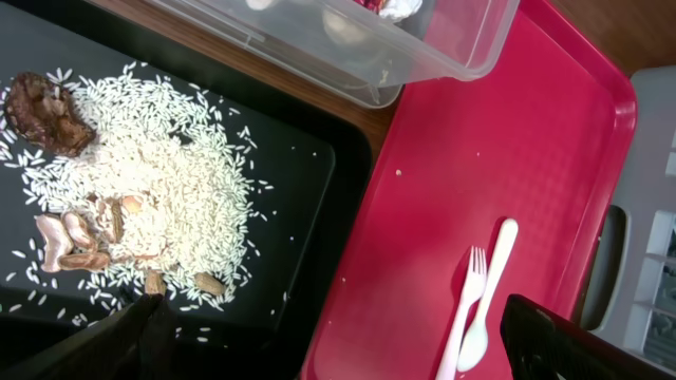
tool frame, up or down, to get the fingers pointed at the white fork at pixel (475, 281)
Shift down.

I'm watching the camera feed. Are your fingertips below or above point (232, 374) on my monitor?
In the photo, the fingertips are above point (232, 374).

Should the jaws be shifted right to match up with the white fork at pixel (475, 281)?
Yes.

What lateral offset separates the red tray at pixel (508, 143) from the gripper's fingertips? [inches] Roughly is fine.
Close to 7 inches right.

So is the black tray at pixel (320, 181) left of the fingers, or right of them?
Looks like left.

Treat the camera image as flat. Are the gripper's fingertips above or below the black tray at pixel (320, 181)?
In the camera image, the gripper's fingertips are below the black tray at pixel (320, 181).

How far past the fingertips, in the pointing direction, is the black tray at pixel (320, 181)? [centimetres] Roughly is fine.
It's 16 centimetres.

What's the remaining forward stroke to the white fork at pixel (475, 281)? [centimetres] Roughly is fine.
19 centimetres more.

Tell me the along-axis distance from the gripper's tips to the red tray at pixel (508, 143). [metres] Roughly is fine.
0.25 metres forward.

